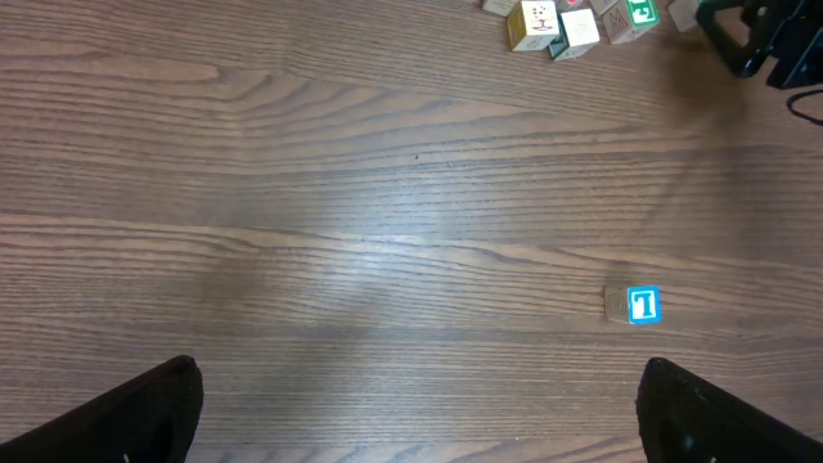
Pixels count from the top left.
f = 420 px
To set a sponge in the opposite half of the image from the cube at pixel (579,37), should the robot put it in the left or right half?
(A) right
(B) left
B
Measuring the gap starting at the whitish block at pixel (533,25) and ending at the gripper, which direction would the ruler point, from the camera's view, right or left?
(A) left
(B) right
A
